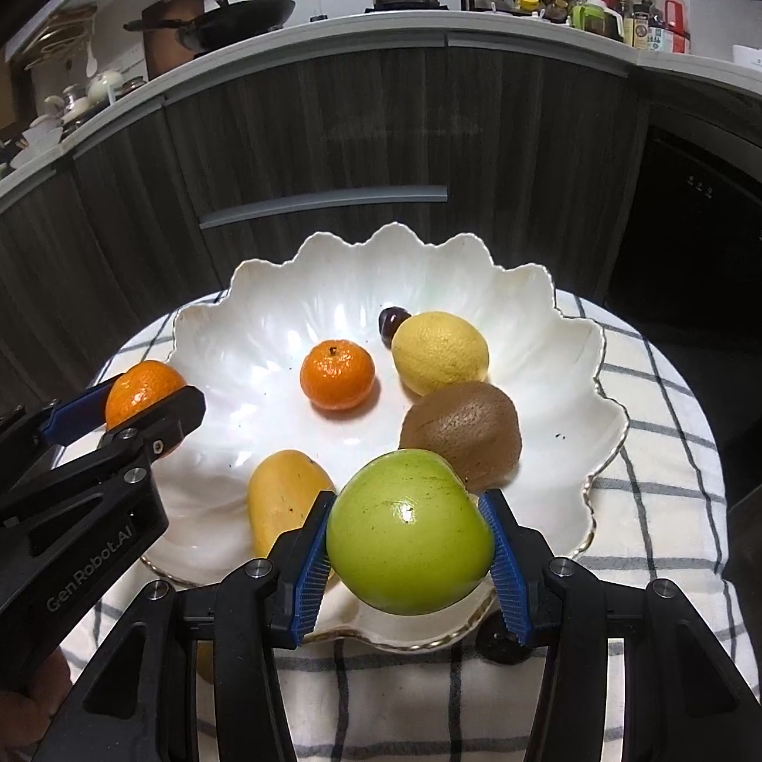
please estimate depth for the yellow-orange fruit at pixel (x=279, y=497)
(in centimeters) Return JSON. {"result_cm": 16.1}
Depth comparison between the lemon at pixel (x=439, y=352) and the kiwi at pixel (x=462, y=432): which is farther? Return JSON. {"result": "lemon"}
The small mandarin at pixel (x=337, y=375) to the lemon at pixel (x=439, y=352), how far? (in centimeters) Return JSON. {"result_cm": 6.3}
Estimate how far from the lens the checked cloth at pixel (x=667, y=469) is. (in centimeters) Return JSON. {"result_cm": 20.2}
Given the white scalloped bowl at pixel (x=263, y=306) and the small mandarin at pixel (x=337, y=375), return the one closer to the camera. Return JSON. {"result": "small mandarin"}
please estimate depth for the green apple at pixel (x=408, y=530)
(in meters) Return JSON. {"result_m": 0.081}
